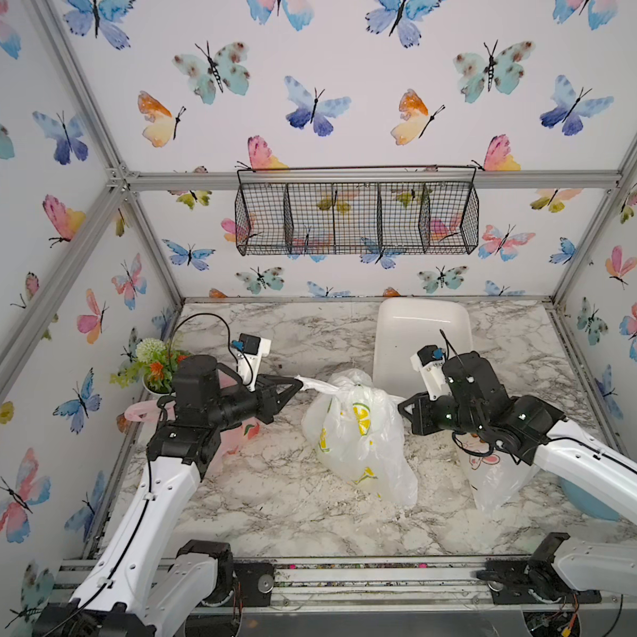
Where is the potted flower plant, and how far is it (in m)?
(155, 367), 0.838 m
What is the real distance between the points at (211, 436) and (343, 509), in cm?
39.5
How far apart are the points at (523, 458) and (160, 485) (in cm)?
47.7
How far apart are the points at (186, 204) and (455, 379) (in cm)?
82.3
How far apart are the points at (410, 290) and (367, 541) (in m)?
0.738
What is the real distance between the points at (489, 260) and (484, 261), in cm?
1.2
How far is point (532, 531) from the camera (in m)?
0.821
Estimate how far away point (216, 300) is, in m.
1.268
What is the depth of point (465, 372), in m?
0.570
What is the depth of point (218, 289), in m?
1.251
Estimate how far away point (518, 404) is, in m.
0.563
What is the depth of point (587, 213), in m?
1.039
